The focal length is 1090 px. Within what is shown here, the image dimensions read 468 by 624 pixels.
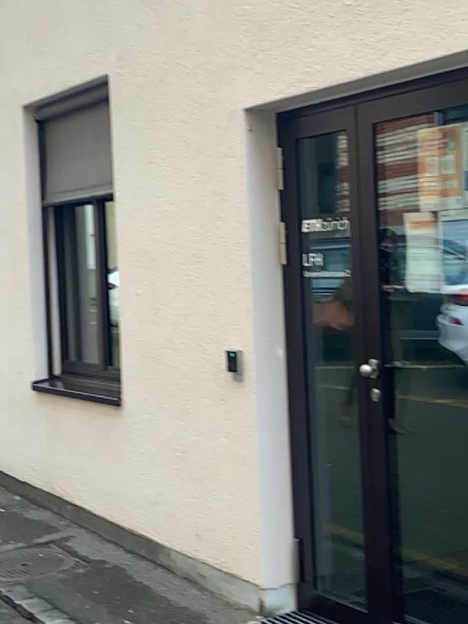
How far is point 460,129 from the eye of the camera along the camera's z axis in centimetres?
384

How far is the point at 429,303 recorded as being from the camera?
4.03 meters

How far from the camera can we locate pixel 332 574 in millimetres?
4587

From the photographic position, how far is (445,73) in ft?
12.5

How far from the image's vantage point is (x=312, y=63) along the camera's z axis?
163 inches

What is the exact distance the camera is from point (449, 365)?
156 inches

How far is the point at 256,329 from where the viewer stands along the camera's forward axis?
4711mm

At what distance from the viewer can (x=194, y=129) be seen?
4862mm
